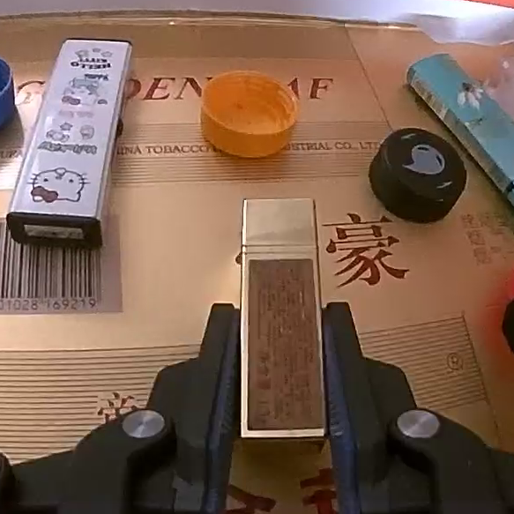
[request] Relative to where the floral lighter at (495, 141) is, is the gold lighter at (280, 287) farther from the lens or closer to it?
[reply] closer
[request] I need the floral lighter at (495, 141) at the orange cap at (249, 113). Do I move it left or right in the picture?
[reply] left
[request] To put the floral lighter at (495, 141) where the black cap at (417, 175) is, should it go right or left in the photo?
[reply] left
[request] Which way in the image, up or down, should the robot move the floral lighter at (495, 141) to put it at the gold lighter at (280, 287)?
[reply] down
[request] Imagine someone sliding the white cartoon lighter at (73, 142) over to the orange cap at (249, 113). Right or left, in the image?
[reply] right
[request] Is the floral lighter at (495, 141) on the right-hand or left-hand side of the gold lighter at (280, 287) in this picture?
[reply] right
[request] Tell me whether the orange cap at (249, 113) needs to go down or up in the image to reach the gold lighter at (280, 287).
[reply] down
